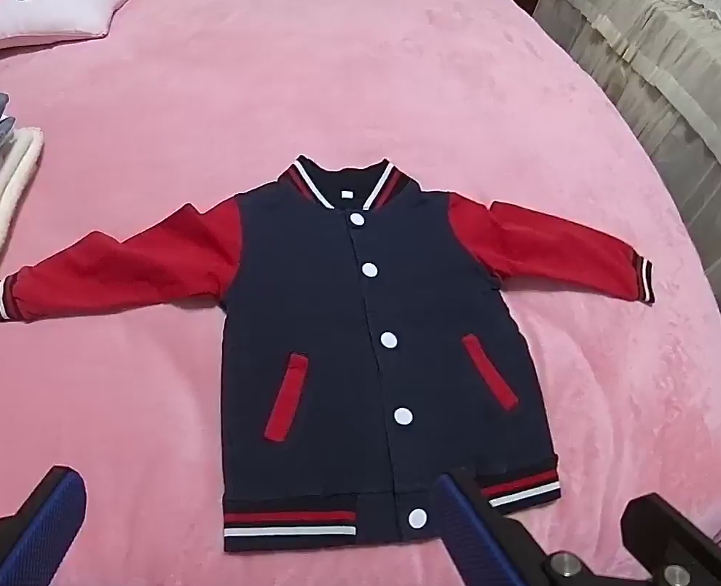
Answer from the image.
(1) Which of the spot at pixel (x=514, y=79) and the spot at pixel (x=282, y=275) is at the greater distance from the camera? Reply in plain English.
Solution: The spot at pixel (x=514, y=79) is the more distant one.
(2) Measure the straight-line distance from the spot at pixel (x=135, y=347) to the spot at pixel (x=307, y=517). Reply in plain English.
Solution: They're about 0.266 m apart.
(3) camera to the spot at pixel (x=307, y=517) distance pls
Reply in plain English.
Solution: The camera is 0.378 m from the spot at pixel (x=307, y=517).
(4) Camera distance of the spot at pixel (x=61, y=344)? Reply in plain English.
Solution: The camera is 0.430 m from the spot at pixel (x=61, y=344).
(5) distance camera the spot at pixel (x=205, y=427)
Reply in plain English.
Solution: I'd say 0.416 m.
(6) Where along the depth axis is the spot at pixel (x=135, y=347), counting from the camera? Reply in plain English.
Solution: About 0.449 m from the camera.
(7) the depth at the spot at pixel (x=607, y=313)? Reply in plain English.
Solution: It's 0.626 m away.
